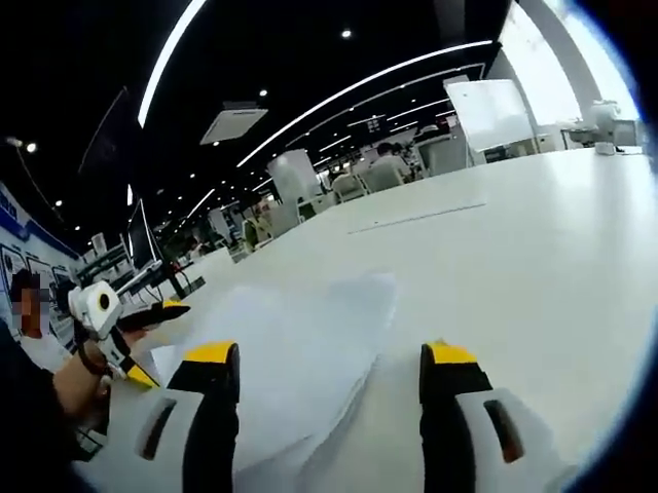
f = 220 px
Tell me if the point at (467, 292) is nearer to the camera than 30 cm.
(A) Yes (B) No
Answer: A
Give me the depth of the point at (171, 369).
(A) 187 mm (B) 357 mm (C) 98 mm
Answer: A
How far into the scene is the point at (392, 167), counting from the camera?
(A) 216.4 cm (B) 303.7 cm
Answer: A
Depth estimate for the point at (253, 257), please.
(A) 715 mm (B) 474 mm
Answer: A
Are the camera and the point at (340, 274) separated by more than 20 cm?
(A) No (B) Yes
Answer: B
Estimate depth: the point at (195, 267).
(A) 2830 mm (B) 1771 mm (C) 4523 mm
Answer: B
